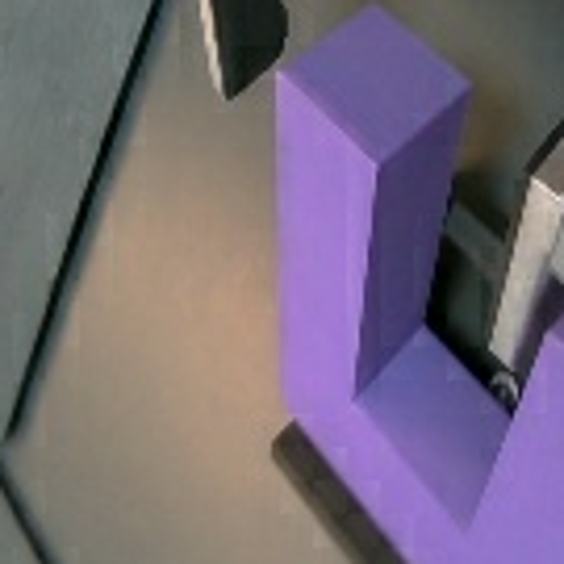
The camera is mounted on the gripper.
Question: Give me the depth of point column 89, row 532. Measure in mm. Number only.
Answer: 318

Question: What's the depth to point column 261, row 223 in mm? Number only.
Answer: 260

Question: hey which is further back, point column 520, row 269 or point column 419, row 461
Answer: point column 419, row 461

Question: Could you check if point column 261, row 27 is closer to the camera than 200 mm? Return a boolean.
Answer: True

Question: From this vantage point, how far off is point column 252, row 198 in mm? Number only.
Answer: 262

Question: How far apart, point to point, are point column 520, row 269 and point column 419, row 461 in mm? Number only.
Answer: 63

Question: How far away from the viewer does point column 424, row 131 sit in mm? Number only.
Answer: 132

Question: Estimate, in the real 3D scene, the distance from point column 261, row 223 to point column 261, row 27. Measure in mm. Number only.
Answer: 101

